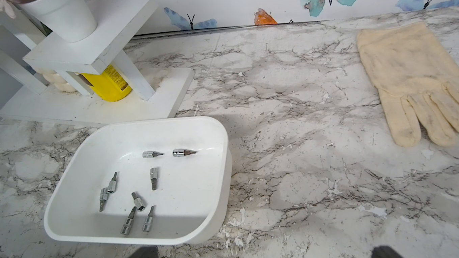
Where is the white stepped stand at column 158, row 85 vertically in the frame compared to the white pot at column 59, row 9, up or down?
Down

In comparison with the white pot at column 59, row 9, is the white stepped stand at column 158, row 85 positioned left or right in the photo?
Right

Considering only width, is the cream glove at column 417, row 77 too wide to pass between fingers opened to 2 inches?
Yes

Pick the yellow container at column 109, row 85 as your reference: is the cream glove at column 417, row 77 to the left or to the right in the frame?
Right

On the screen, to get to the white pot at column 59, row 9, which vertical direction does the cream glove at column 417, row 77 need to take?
Up

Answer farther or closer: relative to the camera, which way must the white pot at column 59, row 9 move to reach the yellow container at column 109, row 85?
Farther

